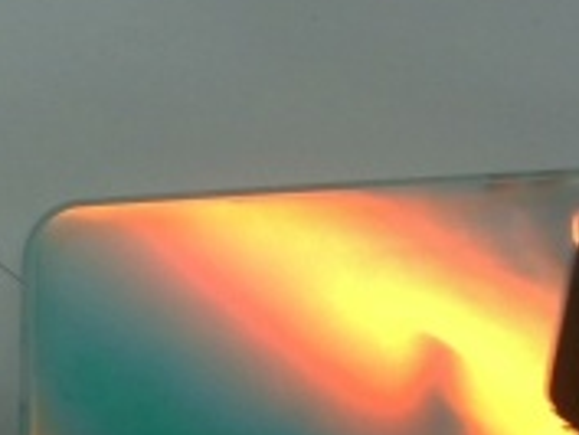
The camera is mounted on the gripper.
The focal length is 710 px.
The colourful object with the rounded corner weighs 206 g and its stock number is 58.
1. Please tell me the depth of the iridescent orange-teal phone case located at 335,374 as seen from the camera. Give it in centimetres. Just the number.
14.6
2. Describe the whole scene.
A flat, glossy object with a rounded corner lies against a plain grey background, its face showing blurred bands of yellow, orange and teal. A dark shape enters the view at the right edge. The image is soft and somewhat blurry.
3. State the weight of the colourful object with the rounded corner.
206 g
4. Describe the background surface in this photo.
A plain, smooth grey surface
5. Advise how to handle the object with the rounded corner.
Hold it gently by its edges
